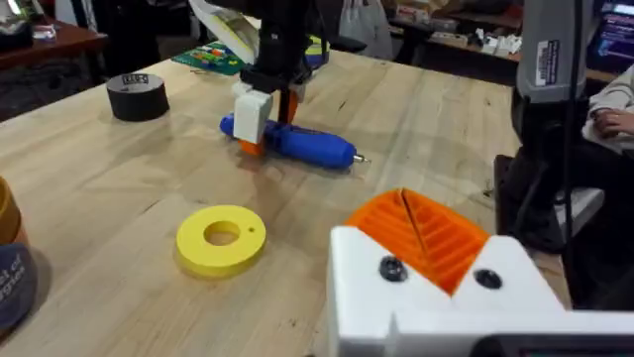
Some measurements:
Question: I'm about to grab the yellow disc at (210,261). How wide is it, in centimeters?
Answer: Approximately 8.5 cm.

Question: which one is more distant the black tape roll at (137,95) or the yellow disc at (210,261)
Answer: That's the black tape roll.

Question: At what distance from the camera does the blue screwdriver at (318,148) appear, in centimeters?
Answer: The camera is 48.6 cm from the blue screwdriver at (318,148).

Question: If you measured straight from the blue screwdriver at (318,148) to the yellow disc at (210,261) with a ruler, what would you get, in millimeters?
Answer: Roughly 217 mm.

